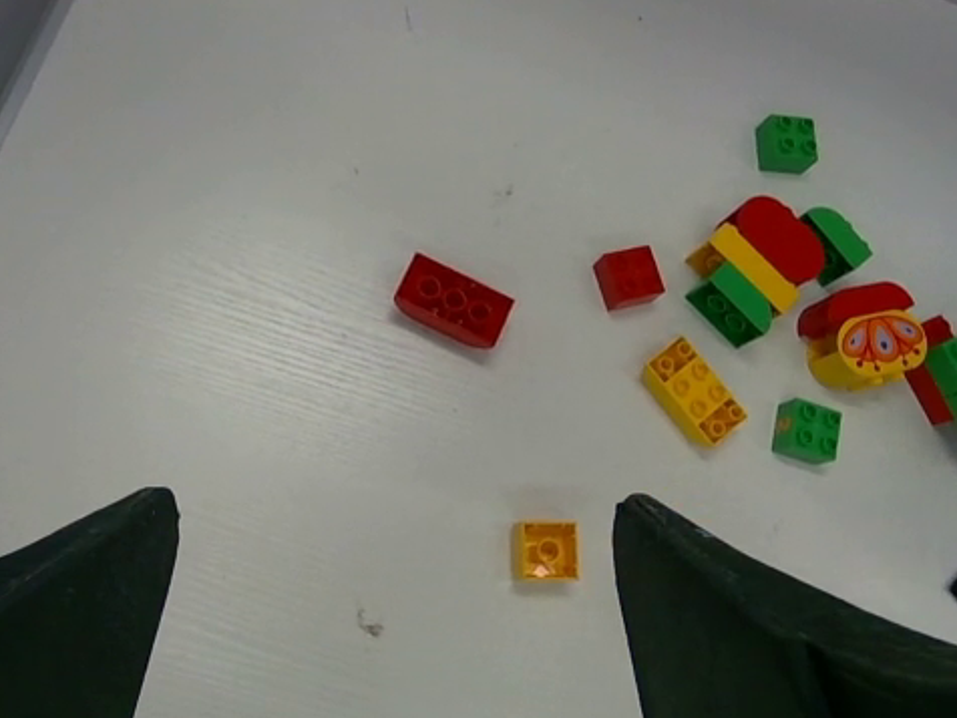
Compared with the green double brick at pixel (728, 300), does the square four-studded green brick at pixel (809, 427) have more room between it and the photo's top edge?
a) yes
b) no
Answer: a
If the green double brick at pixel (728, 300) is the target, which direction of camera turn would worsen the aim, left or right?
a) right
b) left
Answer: b
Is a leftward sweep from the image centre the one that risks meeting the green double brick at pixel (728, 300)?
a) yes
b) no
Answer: b
